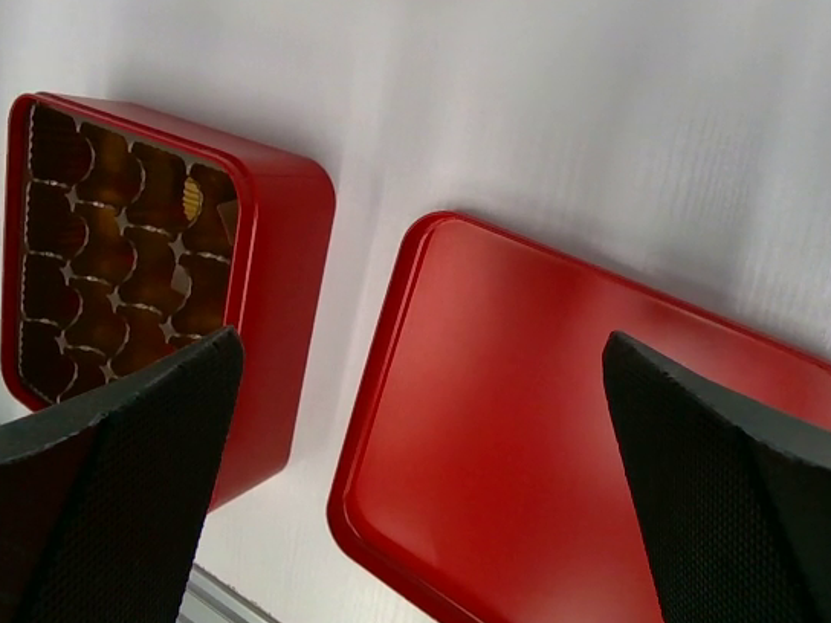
In which horizontal direction must the flat red lid at (598, 425) be translated to be centred in the frame? Left.
With respect to the picture, does the box at (284, 287) head down or up to reach the flat red lid at (598, 425)? Down.
From the camera's view, does the box at (284, 287) sit left or right of the gripper? Left.
gripper goes 0.05 metres forward, fingertips past the box at (284, 287)? Return a boolean. False
